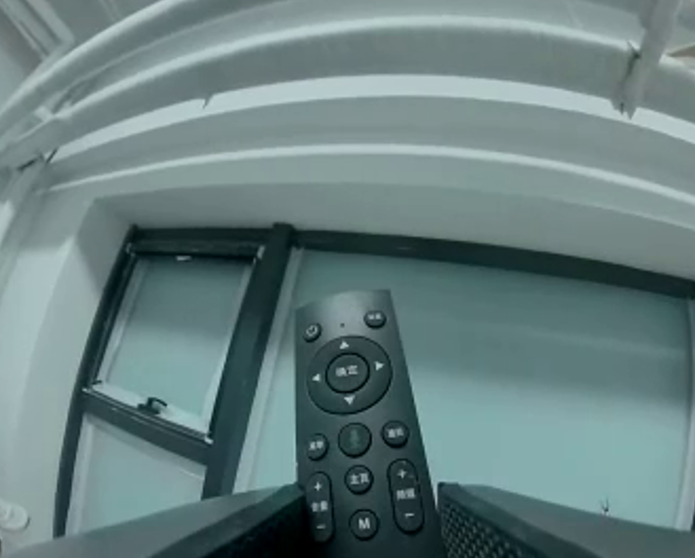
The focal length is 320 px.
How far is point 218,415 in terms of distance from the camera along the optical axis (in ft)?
3.28

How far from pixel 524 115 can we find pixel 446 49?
291 mm

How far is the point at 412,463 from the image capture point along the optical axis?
3.56 inches

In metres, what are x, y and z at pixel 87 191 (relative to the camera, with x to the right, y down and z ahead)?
(-1.301, -0.475, 1.382)

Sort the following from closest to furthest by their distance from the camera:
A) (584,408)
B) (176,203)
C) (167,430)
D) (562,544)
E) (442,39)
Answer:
(562,544)
(442,39)
(584,408)
(167,430)
(176,203)

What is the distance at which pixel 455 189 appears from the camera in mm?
840

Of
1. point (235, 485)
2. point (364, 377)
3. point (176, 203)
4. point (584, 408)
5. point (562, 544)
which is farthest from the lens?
point (176, 203)

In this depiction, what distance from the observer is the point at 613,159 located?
75.2 cm

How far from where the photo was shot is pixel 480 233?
3.239 ft

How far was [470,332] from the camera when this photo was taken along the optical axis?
3.224 feet

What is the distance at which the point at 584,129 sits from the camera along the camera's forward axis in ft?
2.44

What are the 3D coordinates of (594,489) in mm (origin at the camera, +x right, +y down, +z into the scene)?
(742, 613, 667)

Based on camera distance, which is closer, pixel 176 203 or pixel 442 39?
pixel 442 39

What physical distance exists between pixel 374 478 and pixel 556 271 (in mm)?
1102

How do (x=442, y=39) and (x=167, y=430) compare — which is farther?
(x=167, y=430)

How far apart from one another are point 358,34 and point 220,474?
4.425 feet

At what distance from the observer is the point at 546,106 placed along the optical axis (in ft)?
2.41

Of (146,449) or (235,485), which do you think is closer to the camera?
(235,485)

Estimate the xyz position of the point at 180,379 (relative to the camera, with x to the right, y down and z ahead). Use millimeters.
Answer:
(-694, 396, 1201)

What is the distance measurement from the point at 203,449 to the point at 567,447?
1.22 meters

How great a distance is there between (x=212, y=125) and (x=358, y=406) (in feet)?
4.25

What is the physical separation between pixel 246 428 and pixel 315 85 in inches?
44.96

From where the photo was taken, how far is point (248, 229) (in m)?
1.32
